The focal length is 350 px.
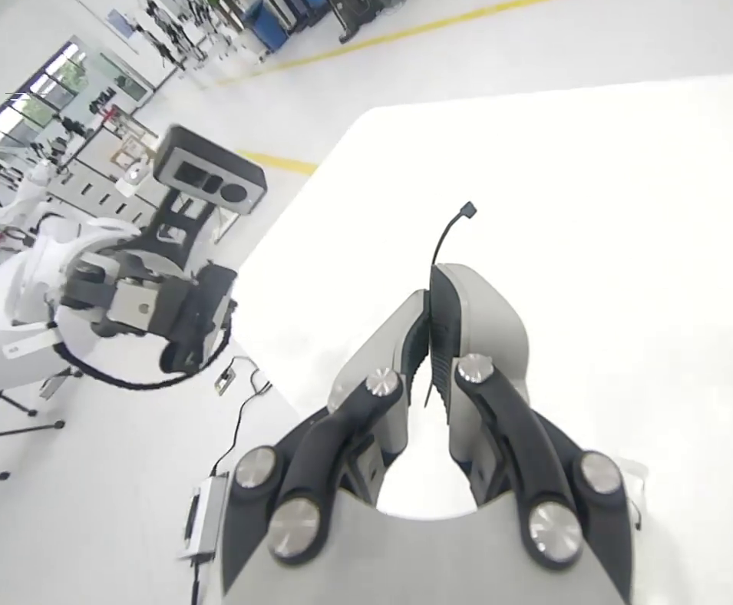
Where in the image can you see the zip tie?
(468, 210)

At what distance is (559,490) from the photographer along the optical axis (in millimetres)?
58

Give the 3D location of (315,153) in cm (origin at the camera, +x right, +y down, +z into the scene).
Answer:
(-34.1, -106.2, 248.3)

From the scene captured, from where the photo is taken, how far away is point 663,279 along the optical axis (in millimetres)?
267

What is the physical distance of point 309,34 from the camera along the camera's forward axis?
4.048 m

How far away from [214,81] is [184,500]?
5.567 meters

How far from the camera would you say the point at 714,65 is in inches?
37.53

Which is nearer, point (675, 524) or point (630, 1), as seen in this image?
point (675, 524)

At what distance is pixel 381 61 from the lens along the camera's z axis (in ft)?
8.633

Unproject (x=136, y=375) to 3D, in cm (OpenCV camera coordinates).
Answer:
(-140.6, 45.2, 249.4)

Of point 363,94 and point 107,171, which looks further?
point 107,171

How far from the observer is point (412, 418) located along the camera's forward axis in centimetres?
37.2

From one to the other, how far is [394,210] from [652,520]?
1.613 ft

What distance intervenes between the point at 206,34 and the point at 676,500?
6.827 metres

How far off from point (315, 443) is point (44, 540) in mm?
2929

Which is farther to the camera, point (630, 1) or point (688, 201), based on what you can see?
point (630, 1)

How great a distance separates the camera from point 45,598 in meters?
1.921

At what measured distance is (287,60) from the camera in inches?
158.99
